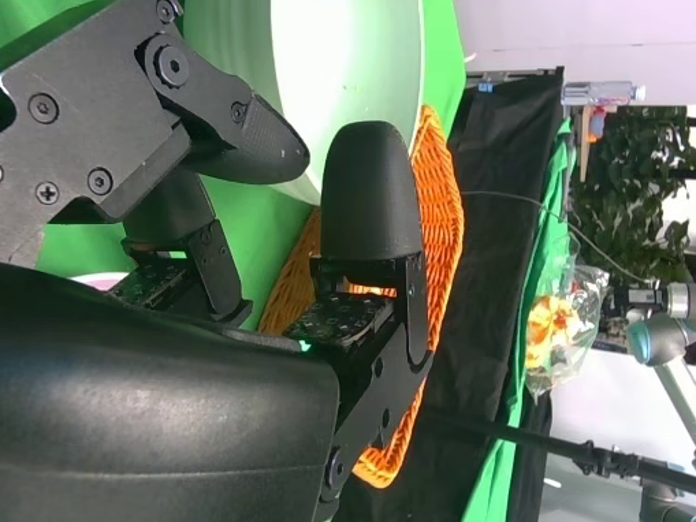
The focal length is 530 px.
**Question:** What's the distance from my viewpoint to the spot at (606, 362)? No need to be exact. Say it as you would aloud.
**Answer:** one hundred eighty-seven centimetres

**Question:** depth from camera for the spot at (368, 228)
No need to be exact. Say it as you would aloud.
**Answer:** fourteen centimetres

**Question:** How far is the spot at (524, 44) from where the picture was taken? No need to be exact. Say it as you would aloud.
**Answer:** two hundred sixty-two centimetres

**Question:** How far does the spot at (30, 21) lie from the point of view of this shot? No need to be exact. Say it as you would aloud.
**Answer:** twenty-two centimetres

